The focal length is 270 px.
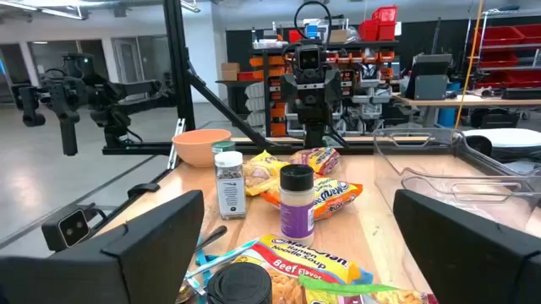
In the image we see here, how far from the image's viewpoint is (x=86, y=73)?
0.758m

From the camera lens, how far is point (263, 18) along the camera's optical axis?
489.1 cm

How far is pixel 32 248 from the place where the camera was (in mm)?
1887

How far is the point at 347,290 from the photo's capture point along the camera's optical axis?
25.8cm

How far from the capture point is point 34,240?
1.981 metres

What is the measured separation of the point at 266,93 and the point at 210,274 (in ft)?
8.069

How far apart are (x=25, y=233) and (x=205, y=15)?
445.2 cm

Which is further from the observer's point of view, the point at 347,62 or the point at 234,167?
the point at 347,62

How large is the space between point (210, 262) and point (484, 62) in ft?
14.860

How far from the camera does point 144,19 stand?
4.882 meters

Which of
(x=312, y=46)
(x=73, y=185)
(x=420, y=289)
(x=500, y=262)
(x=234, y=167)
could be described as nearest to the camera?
(x=500, y=262)

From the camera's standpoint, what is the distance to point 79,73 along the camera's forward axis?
75.2cm

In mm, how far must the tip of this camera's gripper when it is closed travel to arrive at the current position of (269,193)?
378

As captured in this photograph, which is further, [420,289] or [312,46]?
[312,46]

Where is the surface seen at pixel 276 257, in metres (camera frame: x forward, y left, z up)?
(0.296, -0.005, -0.113)

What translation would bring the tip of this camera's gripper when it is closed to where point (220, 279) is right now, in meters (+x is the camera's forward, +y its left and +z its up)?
(0.082, 0.047, -0.071)

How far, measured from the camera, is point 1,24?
4.640m

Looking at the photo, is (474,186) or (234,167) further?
(234,167)

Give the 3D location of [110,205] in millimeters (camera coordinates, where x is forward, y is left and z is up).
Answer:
(2400, 1430, -465)

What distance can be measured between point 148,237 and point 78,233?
1.391ft

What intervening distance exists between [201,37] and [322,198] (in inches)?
215.04

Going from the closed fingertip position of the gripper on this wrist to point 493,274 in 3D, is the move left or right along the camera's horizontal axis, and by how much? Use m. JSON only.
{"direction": "right", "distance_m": 0.042}

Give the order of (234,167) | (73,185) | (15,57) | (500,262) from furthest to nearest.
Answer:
(15,57)
(73,185)
(234,167)
(500,262)

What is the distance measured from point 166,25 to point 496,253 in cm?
79.4

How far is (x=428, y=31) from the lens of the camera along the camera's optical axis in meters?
4.245

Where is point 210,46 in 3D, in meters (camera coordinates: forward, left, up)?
(5.194, 1.162, 2.045)

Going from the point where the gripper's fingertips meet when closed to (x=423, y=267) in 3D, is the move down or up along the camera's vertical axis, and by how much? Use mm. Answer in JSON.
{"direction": "down", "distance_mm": 19}
